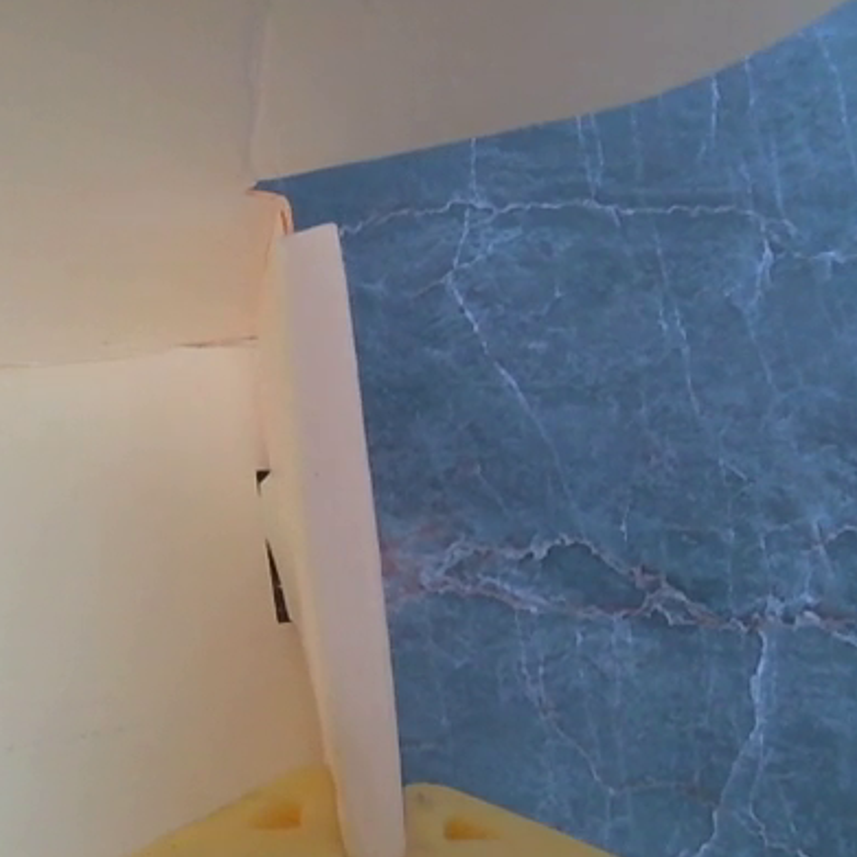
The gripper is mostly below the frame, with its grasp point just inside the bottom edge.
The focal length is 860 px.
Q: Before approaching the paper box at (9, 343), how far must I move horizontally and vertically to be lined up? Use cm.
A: left 4.5 and up 4.5
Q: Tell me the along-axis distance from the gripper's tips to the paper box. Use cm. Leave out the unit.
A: 2.9
